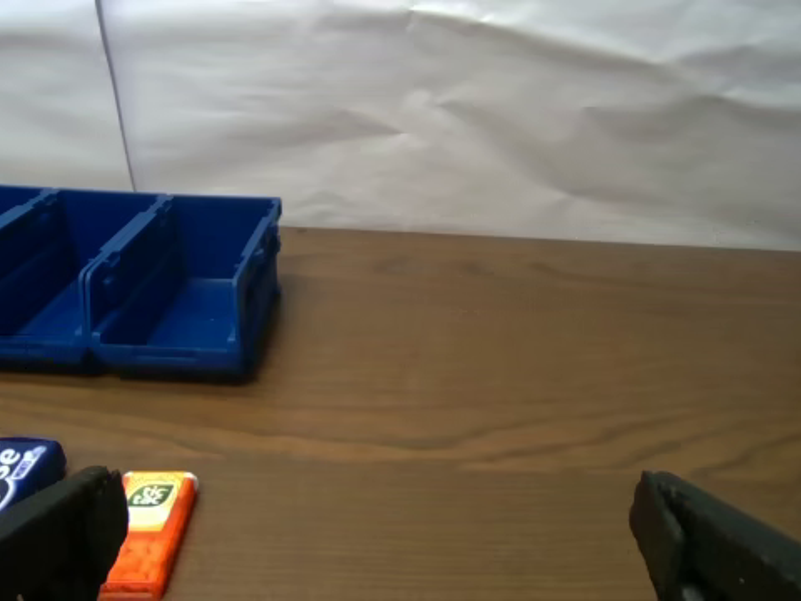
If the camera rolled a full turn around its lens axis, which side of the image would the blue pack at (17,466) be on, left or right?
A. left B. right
A. left
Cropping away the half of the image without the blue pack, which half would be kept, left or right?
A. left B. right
A. left
